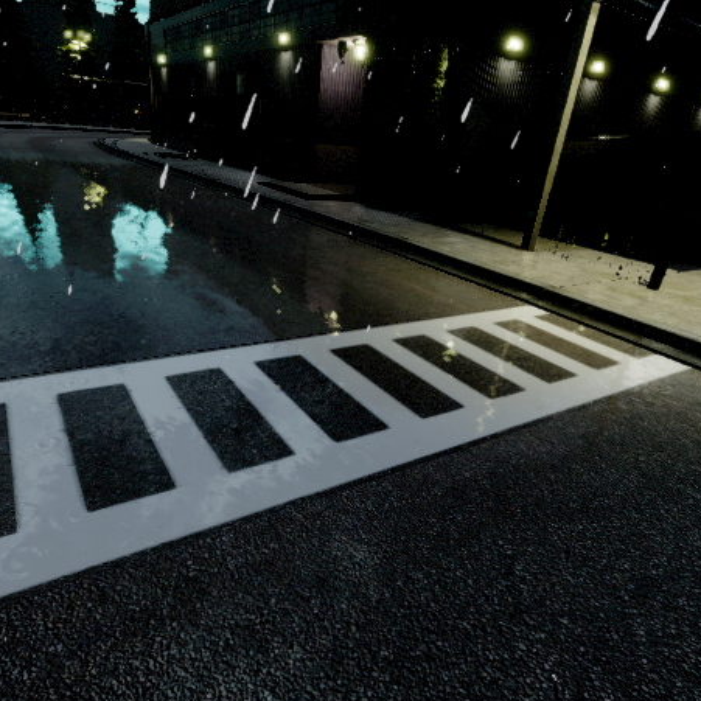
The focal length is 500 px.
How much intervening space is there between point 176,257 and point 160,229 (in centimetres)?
276

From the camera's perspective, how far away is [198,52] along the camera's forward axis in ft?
96.4

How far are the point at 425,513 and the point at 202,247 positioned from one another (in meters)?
8.77

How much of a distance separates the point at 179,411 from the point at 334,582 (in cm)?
245

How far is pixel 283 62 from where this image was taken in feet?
70.9

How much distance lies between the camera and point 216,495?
3744mm

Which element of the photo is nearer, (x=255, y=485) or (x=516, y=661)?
(x=516, y=661)

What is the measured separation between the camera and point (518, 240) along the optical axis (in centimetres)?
1447

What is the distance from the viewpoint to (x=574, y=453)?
4.87 m

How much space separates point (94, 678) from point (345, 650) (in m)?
1.31

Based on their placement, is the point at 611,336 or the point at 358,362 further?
the point at 611,336

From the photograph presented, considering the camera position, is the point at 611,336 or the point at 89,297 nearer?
the point at 89,297

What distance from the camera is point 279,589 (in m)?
3.02

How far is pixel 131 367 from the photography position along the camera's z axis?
5490 mm

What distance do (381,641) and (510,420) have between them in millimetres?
3106

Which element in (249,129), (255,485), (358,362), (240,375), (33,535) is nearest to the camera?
(33,535)

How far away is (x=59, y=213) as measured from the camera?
12.7 meters

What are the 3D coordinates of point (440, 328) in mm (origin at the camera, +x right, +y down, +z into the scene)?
(1383, -322, 7754)

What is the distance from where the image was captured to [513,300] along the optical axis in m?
9.60

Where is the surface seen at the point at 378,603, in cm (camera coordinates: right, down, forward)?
(17, 157, 301)

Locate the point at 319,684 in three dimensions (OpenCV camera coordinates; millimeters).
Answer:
(-164, 1746, 2513)

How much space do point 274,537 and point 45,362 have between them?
3.60 meters

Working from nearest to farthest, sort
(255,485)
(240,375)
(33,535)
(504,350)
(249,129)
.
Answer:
(33,535), (255,485), (240,375), (504,350), (249,129)
